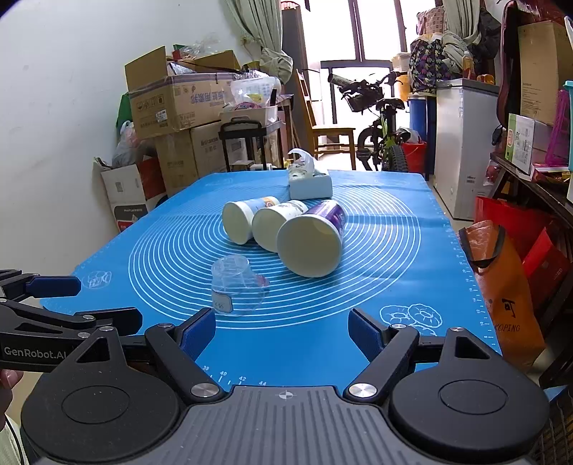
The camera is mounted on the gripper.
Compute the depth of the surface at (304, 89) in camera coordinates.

roughly 1.901 m

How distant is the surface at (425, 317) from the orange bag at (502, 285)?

roughly 0.484 m

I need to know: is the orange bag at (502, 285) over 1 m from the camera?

nope

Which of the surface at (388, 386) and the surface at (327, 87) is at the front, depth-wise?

the surface at (388, 386)

